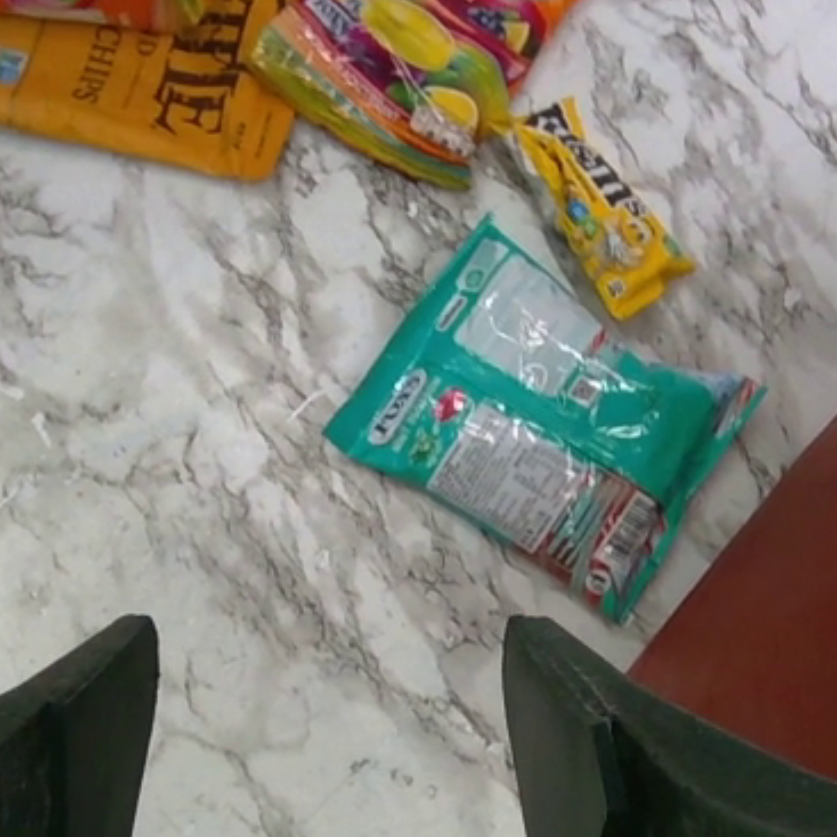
<question>How far is the fruit packet seen at (623,245) from me, looking through this camera? Reply in plain English.</question>
<answer>The fruit packet seen at (623,245) has a depth from the camera of 17.4 inches.</answer>
<question>Depth of the teal plastic mint pouch seen at (500,402) from the viewer? Reply in plain English.</question>
<answer>The depth at the teal plastic mint pouch seen at (500,402) is 16.7 inches.</answer>
<question>Which way is the teal plastic mint pouch seen at (500,402) from the gripper, left or right? Reply in plain English.</question>
<answer>To grasp the teal plastic mint pouch seen at (500,402), the jaws have to slide right.</answer>
<question>Relative to the TCP, is the fruit packet seen at (623,245) off to the right? Write 1 for yes and 0 for no.</question>
<answer>1</answer>
